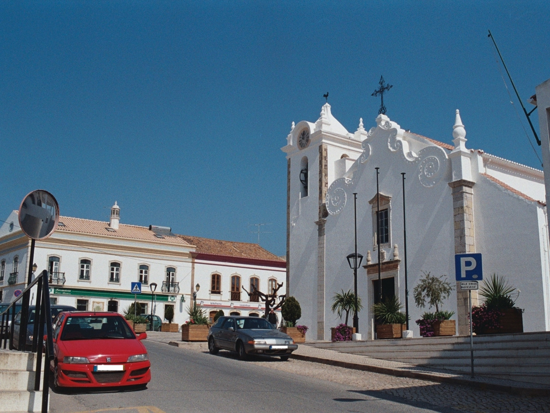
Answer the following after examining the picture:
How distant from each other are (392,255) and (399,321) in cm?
611

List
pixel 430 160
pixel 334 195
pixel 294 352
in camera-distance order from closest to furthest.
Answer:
pixel 294 352, pixel 430 160, pixel 334 195

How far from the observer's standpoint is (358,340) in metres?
20.0

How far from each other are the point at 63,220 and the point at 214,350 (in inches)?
1170

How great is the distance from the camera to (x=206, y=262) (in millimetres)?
48594

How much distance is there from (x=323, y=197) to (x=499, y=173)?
9.50m

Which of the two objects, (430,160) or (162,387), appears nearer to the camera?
(162,387)

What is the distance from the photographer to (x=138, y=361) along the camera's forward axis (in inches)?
392

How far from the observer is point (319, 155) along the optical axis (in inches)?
1185

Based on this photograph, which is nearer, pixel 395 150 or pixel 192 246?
pixel 395 150

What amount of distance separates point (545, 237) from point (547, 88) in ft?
27.6

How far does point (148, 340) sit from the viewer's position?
83.7ft

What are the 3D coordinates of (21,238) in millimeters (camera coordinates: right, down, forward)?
(-19472, 2424, 43719)

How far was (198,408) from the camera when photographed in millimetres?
8383

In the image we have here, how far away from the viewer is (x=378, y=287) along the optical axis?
82.9ft

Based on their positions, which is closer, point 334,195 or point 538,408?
point 538,408

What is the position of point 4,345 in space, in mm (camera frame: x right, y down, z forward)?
(-3981, 2049, 8398)

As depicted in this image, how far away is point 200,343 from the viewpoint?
22656mm

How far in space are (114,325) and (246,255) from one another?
4029cm

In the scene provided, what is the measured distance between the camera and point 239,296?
1953 inches

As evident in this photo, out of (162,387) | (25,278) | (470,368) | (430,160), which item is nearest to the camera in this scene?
(162,387)

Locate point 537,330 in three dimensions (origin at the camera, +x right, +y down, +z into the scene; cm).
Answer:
(862, 406, 1872)

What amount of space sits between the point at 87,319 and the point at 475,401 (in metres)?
7.34
